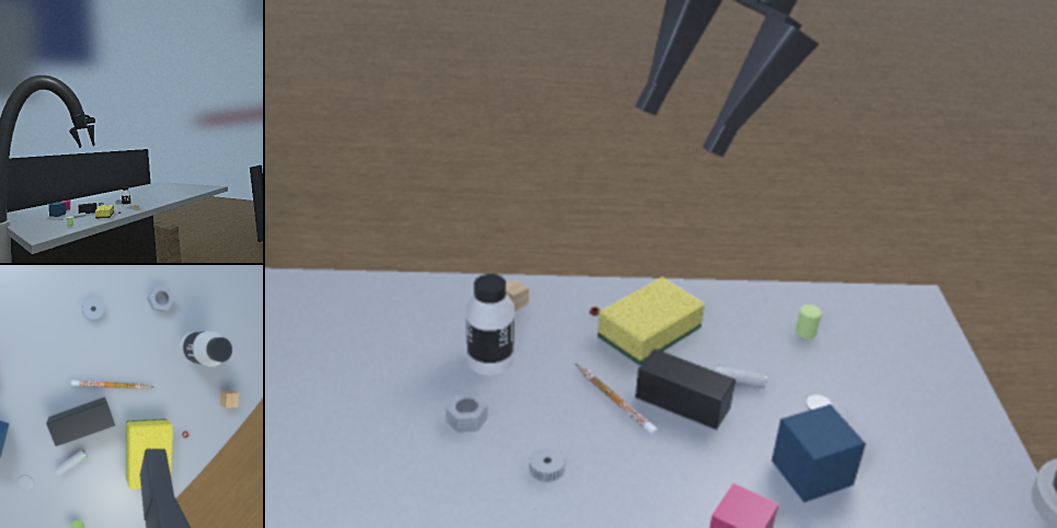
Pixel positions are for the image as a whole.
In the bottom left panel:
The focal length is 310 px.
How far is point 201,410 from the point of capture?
1.540ft

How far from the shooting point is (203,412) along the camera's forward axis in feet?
1.544

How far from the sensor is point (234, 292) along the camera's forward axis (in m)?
0.446

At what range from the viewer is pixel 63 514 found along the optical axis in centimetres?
46.4

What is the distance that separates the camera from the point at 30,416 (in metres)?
0.428

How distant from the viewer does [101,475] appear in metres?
0.462

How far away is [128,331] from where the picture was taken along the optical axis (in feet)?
1.412

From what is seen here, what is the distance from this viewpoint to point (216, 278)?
0.437 m

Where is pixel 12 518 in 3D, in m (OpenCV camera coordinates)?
(-0.190, 0.200, 0.451)

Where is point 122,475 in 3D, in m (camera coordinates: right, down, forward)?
(-0.012, 0.122, 0.468)

